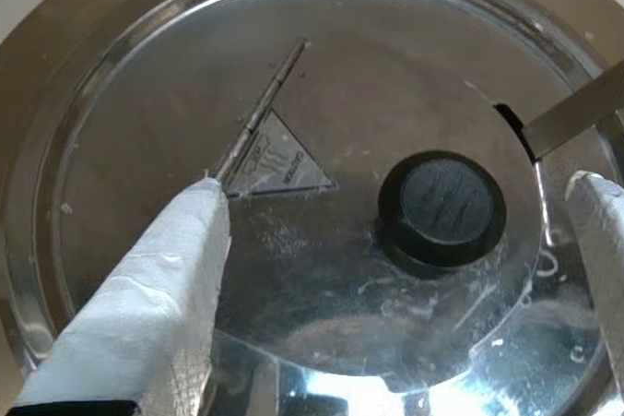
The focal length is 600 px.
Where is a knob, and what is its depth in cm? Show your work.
Location: (440, 200)
Edge pixels: (379, 223), (503, 197)
Size in the image = √((503 − 379)² + (223 − 197)²) = 127 px
Real size ≈ 4.3 cm
Distance from the camera = focal length × real size ÷ size in the image = 600 × 4.3 ÷ 127 = 20.3 cm
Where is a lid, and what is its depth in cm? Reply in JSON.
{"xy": [357, 77], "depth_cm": 24.1}
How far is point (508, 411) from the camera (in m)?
0.191
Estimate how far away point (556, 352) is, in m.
0.199
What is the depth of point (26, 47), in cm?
23.6
